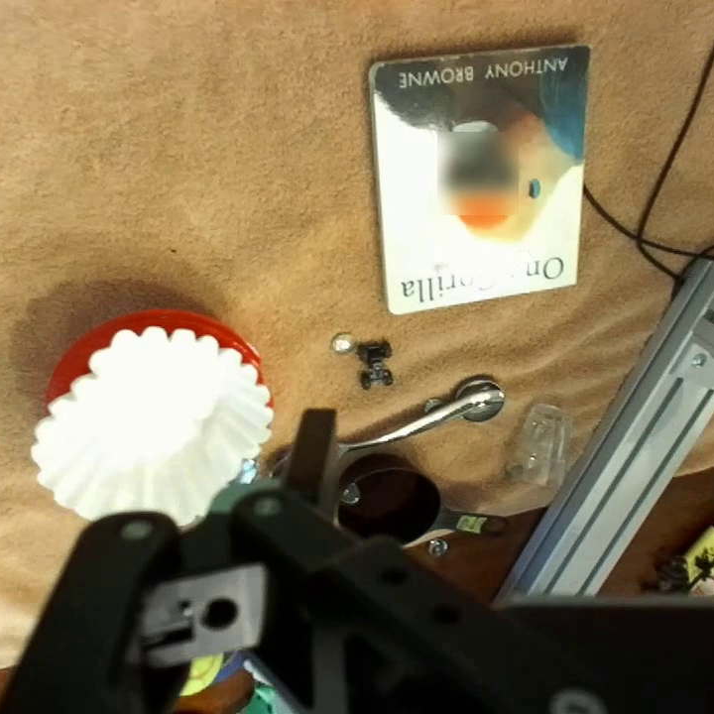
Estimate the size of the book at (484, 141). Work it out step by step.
True span ≈ 18.2 cm
Edge pixels: (478, 53), (496, 296)
Span in the image = √((496 - 478)² + (296 - 53)²) = 244 px
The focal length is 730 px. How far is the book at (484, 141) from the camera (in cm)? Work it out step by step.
Depth = focal length · true span / span in the image = 730 · 18.2 / 244 = 54.5 cm
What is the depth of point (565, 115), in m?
0.529
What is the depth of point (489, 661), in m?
0.075
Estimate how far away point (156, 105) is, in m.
0.460
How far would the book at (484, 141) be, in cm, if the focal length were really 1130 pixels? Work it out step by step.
Depth = focal length · true span / span in the image = 1130 · 18.2 / 244 = 84.3 cm
